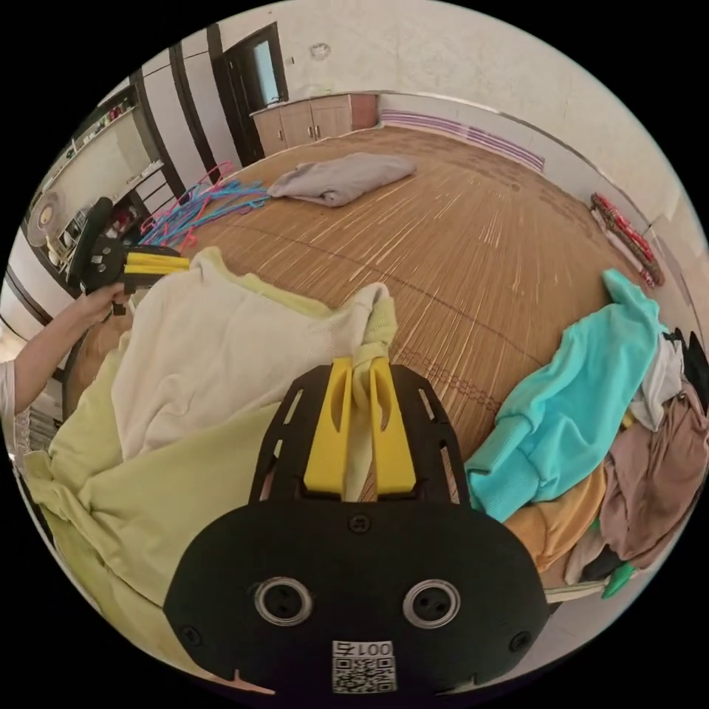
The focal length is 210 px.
Question: In terms of distance to the camera, which is greater: the point at (x=406, y=469) or the point at (x=456, y=399)? Use a full sentence.
Answer: Between the point at (x=406, y=469) and the point at (x=456, y=399), the one lying at greater depth is the point at (x=456, y=399).

Question: In terms of distance to the camera, which is greater: the point at (x=436, y=193) or the point at (x=504, y=399)? Use a full sentence.
Answer: Between the point at (x=436, y=193) and the point at (x=504, y=399), the one lying at greater depth is the point at (x=436, y=193).

Question: In terms of distance to the camera, which is greater: the point at (x=396, y=236) or the point at (x=511, y=403)? Use a full sentence.
Answer: Between the point at (x=396, y=236) and the point at (x=511, y=403), the one lying at greater depth is the point at (x=396, y=236).

Question: Is the point at (x=521, y=391) less than 0.1 meters away from where the picture was taken? True or false?
Answer: false

Question: Length of the straight line joining the point at (x=396, y=236) and the point at (x=504, y=399)? Measure in m. Use a full sentence.
Answer: The distance from the point at (x=396, y=236) to the point at (x=504, y=399) is 0.32 meters.

